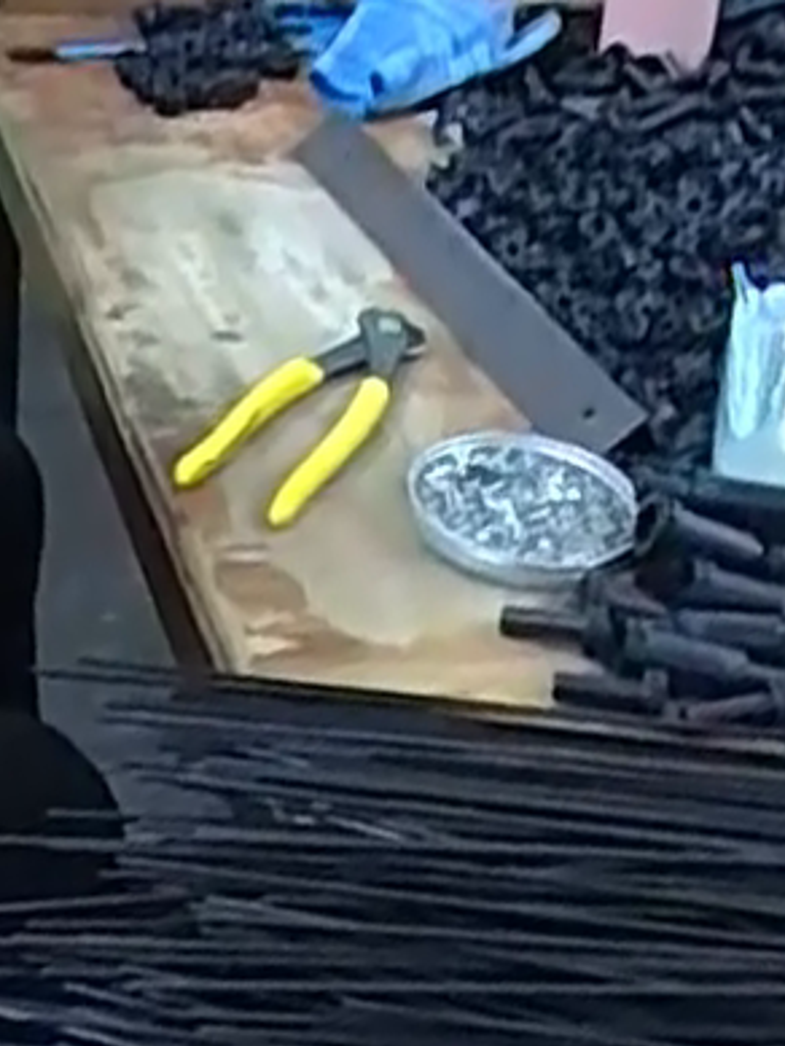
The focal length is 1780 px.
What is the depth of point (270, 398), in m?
0.733
